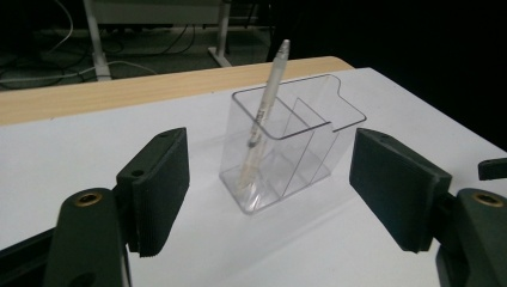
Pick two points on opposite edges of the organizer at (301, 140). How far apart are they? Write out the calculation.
Physical size ≈ 14.4 cm
Edge pixels: (222, 164), (347, 101)
Size in pixels = sqrt((347 - 222)^2 + (164 - 101)^2) = 140 px
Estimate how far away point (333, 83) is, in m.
0.275
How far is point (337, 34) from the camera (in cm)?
117.1
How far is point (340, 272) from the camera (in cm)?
23.0
